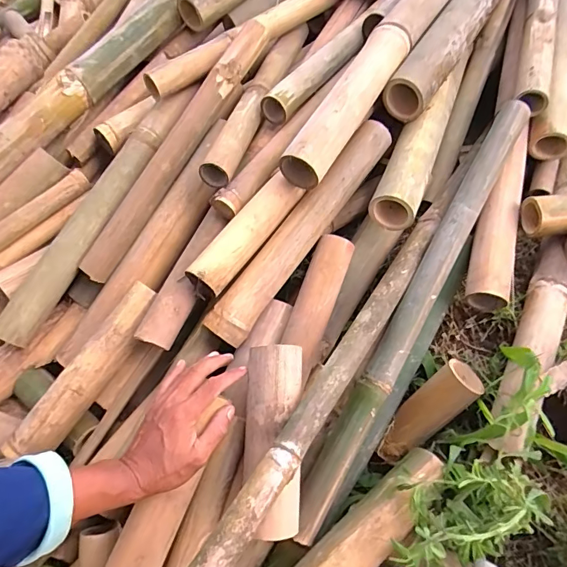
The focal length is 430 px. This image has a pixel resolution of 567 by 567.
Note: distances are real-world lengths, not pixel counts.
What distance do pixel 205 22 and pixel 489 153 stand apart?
0.608m

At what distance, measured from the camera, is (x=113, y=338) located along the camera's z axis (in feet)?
2.026

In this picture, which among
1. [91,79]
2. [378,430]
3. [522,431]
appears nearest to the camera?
[522,431]

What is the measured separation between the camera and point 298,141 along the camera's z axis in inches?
22.69

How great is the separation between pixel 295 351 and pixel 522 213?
0.405 metres

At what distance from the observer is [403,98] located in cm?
67.7

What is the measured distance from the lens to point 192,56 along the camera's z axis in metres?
0.736

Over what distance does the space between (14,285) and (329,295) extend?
0.506 m

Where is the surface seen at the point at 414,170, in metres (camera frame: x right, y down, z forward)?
(0.188, -0.162, 0.615)

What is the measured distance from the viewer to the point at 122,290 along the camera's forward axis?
26.89 inches

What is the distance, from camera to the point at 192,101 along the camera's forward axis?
0.722m

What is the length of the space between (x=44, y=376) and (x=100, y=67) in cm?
54.3

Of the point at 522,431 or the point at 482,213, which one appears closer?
the point at 522,431

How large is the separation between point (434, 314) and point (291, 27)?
61.9 cm

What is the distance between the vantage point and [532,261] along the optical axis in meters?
0.699

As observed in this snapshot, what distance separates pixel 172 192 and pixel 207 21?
1.345 ft

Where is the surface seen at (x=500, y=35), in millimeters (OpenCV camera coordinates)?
(437, -500, 861)

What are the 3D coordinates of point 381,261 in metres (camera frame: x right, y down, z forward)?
(0.157, -0.036, 0.686)

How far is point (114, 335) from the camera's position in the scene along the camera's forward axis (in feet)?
2.029

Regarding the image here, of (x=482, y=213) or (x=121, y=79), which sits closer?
(x=482, y=213)

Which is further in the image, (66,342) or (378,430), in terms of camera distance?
(66,342)

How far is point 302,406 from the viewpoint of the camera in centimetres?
48.2

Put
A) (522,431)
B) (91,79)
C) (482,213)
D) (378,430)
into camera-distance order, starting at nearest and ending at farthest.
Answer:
(522,431), (378,430), (482,213), (91,79)
